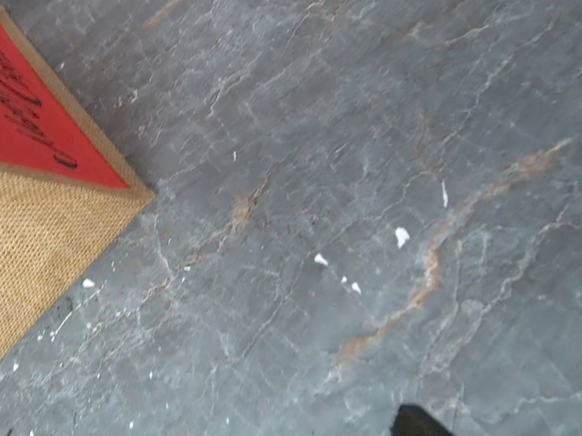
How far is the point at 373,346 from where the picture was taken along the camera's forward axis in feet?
0.833

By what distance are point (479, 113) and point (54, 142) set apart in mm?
267

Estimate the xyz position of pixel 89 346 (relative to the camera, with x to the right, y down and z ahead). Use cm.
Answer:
(-13.9, 8.3, 26.5)

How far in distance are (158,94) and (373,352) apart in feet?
0.723

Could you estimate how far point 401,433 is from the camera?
0.331 feet

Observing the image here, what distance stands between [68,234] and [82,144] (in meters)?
0.064

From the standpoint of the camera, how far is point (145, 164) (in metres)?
0.288

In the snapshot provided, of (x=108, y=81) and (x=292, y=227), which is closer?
(x=292, y=227)

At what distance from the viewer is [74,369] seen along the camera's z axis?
10.34 inches

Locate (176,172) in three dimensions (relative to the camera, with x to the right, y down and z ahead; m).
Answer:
(-0.083, -0.031, 0.284)

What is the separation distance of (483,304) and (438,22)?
0.167 m

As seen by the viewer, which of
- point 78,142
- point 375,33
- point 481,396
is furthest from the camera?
point 375,33

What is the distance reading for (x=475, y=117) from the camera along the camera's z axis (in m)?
0.275

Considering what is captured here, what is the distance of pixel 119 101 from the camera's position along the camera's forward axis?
0.300 m

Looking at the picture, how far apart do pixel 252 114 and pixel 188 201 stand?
73mm

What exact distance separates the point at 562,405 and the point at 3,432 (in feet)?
1.090

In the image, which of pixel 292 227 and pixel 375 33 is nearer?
pixel 292 227

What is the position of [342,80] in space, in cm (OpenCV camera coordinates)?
(3.2, -8.7, 28.7)

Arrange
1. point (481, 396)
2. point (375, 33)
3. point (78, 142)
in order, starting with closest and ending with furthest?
point (481, 396), point (78, 142), point (375, 33)

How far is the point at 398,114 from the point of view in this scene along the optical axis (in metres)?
0.279

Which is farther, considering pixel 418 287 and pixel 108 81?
pixel 108 81

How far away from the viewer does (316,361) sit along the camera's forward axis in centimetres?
25.5

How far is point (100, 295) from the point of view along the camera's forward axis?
0.271 m
